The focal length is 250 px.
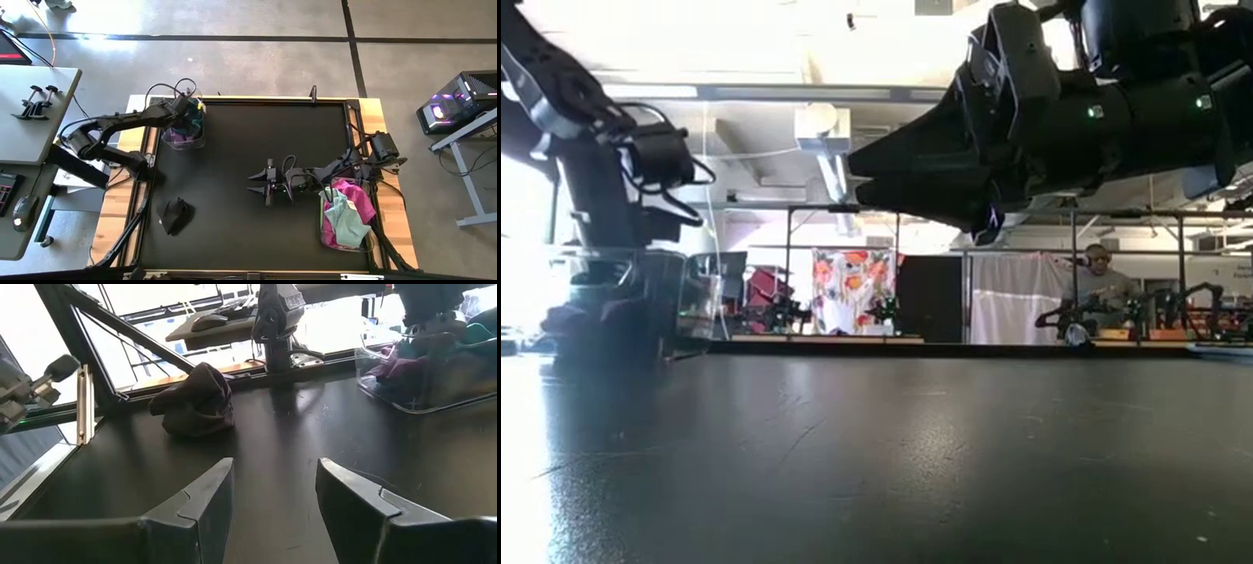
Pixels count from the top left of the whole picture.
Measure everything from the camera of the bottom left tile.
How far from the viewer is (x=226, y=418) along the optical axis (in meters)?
0.377

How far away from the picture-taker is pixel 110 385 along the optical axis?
486 millimetres

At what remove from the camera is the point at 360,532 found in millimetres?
69

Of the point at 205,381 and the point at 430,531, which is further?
the point at 205,381

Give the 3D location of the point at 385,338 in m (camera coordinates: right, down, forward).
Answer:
(0.183, -0.117, 0.344)

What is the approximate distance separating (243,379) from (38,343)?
2.350 m

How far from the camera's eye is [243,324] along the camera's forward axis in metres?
0.800

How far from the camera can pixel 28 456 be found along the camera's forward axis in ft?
6.275

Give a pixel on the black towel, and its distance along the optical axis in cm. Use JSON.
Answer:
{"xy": [195, 401], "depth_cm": 35.7}

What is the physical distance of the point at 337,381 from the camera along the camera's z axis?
46.9 cm

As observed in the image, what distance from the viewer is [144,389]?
541 mm

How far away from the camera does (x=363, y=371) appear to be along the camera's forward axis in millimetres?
411

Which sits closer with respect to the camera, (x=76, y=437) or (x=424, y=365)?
(x=424, y=365)

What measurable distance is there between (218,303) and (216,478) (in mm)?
3141

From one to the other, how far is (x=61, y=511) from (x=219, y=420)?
218 millimetres

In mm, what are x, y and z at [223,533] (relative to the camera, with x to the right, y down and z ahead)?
(-10, 38, 87)

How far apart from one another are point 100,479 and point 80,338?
262mm
